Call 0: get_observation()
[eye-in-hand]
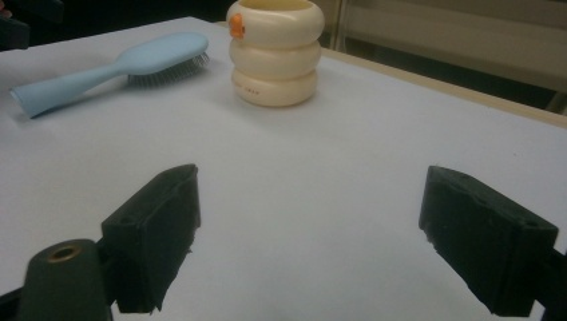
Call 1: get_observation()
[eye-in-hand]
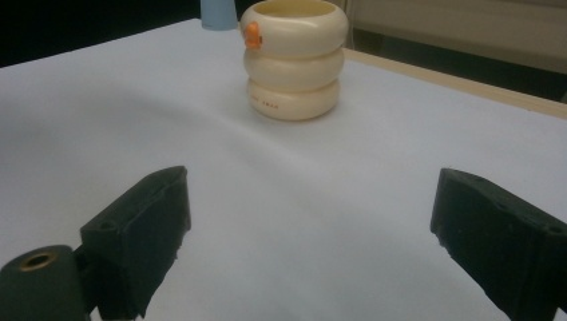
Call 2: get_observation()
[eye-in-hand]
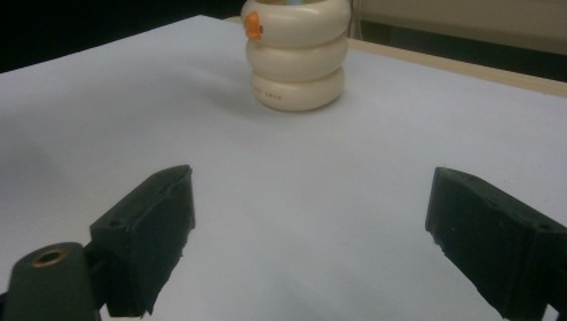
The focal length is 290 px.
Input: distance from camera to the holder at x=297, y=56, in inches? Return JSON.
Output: {"estimate_in": 10.3}
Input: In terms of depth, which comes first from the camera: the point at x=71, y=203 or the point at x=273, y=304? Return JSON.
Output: {"estimate": "point at x=273, y=304"}
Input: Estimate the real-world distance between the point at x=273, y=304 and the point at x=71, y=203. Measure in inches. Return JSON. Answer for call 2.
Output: {"estimate_in": 6.8}
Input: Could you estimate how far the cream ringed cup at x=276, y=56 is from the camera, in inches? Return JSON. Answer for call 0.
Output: {"estimate_in": 11.6}
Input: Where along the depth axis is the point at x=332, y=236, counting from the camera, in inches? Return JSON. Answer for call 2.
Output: {"estimate_in": 7.5}
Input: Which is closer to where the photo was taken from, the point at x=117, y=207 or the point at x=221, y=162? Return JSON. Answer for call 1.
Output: {"estimate": "point at x=117, y=207"}
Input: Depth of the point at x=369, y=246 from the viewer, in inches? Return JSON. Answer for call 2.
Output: {"estimate_in": 7.2}
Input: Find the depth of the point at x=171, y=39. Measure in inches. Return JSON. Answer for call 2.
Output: {"estimate_in": 19.5}
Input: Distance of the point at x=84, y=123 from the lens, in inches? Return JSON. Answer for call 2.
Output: {"estimate_in": 11.9}
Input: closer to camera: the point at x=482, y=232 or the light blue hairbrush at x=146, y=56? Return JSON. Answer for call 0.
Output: {"estimate": "point at x=482, y=232"}
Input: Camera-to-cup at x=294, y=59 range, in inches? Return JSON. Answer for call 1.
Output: {"estimate_in": 10.4}
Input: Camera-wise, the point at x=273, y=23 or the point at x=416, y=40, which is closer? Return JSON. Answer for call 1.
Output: {"estimate": "point at x=273, y=23"}
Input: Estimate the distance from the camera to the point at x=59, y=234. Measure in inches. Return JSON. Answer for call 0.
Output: {"estimate_in": 7.5}
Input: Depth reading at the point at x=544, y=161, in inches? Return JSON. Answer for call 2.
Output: {"estimate_in": 9.2}
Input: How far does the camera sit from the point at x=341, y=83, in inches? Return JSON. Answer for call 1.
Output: {"estimate_in": 14.8}
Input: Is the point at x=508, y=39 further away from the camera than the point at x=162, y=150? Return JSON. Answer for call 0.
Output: {"estimate": true}
